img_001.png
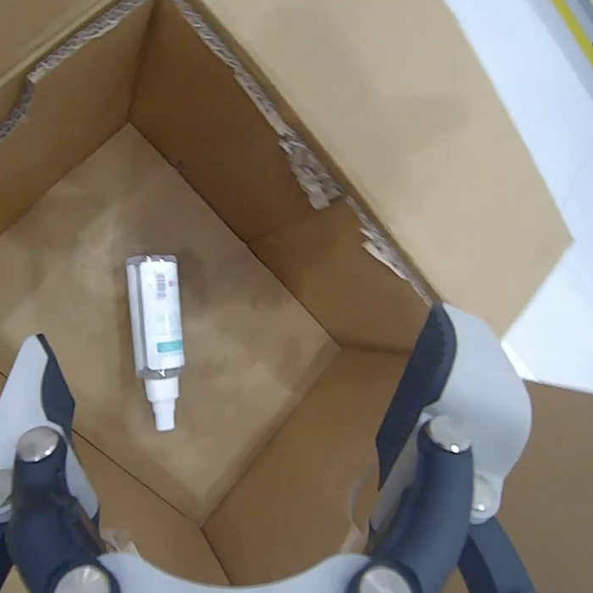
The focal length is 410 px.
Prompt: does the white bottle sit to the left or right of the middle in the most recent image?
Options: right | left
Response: left

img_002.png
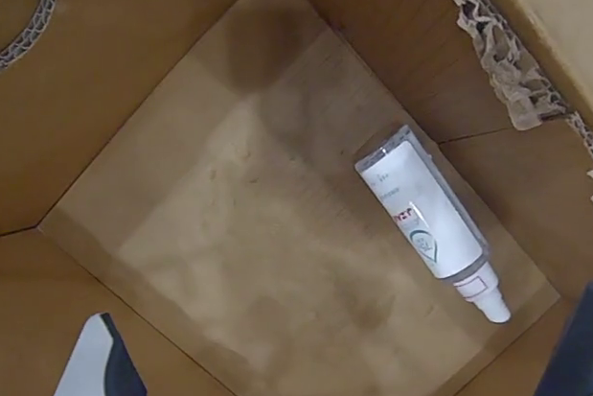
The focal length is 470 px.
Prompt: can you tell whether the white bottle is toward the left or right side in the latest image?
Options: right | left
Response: right

